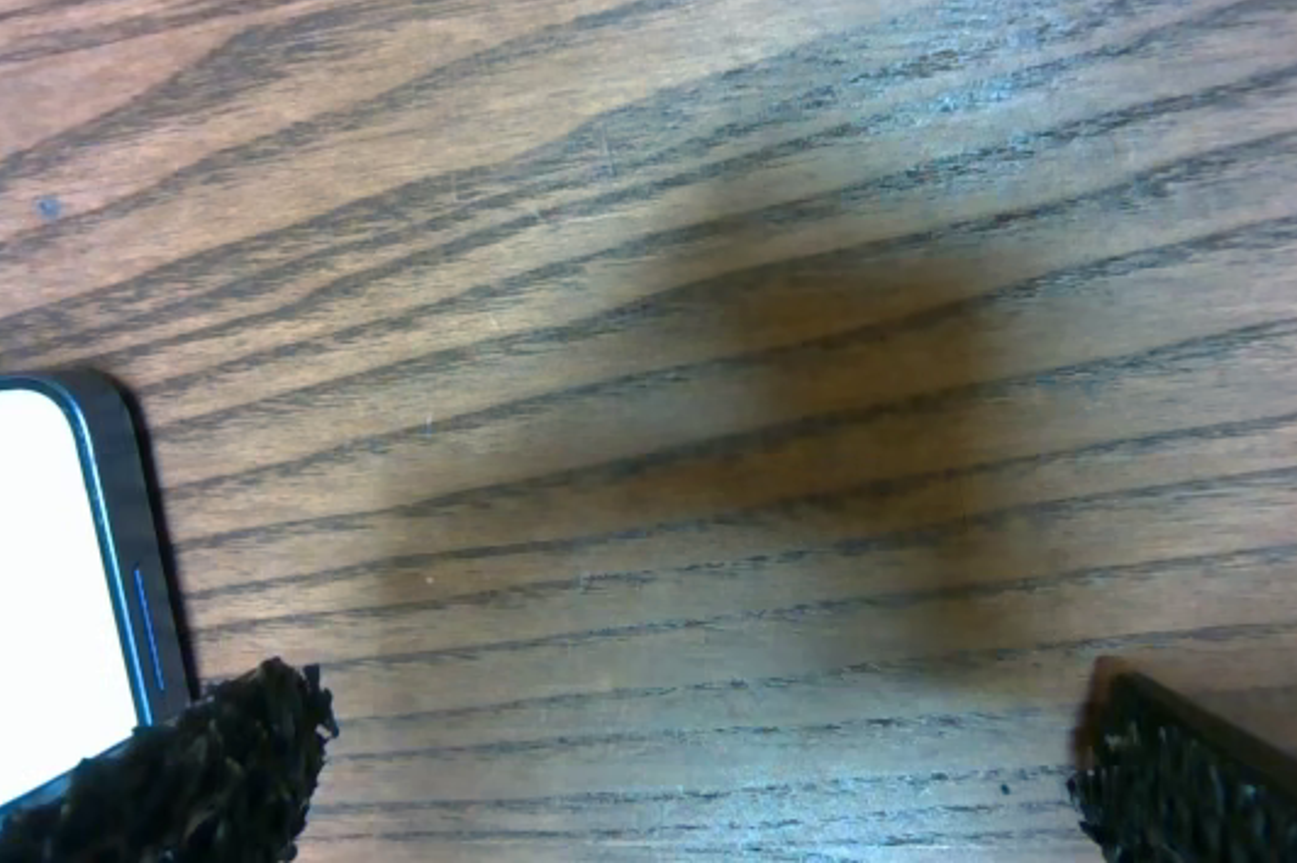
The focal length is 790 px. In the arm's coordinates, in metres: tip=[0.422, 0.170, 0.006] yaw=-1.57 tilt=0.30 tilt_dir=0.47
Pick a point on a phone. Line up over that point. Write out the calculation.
Phone: pixel (67, 671)
Spot straight below the gripper: (727, 667)
Error right in the image ≈ -0.094 m
Error up in the image ≈ -0.004 m
Image right, in the arm's axes = (cos(yaw), sin(yaw)) = (cos(-1.57), sin(-1.57)) = (0.001, -1.000)
Image up, in the arm's axes = (-sin(yaw), cos(yaw)) = (1.000, 0.001)
Move = error right × image right + error up × image up = -0.094 × (0.001, -1.000) + (-0.004) × (1.000, 0.001) = (-0.004, 0.094) m
New position = tip + move = (0.422, 0.170) + (-0.004, 0.094) = (0.418, 0.264) m
Distance to move = √((-0.004)² + 0.094²) = 0.094 m
Lined up before moving (within 0.02 m)? 0.094 ≥ 0.02, so no
